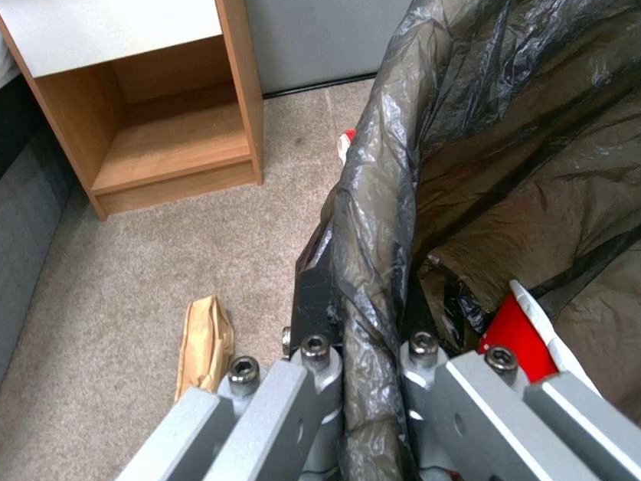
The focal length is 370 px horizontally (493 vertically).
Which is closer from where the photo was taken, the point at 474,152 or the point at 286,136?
the point at 474,152

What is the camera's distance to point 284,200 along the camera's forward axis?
0.83 meters

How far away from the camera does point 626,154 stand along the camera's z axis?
19.5cm

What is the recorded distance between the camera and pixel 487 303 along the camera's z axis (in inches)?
8.47

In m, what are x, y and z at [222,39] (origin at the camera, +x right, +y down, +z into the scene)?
(-0.256, -0.394, 0.971)

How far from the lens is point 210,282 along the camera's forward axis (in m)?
0.72

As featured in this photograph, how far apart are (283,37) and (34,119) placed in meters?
0.58

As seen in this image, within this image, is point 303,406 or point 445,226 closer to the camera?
point 303,406

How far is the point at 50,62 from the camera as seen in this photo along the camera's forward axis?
0.68 metres

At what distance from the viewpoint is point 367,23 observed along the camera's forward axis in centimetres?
99.2

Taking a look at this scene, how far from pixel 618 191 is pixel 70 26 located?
0.79 meters

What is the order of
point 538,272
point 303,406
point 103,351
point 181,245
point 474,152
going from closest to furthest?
point 303,406 < point 474,152 < point 538,272 < point 103,351 < point 181,245

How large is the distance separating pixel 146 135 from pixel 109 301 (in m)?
0.34

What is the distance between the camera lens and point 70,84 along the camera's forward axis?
2.576 feet

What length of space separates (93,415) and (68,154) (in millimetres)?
412

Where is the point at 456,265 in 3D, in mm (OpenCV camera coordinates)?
(78, 11, 215)

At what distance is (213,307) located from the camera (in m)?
0.63

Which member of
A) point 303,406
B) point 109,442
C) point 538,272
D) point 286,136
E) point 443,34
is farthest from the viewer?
point 286,136

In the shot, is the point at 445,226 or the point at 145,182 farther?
the point at 145,182

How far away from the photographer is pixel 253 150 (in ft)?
2.67

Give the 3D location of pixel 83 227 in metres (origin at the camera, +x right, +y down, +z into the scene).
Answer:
(-0.541, -0.023, 0.853)

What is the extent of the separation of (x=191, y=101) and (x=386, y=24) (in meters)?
0.54

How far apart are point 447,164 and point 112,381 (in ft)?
2.09
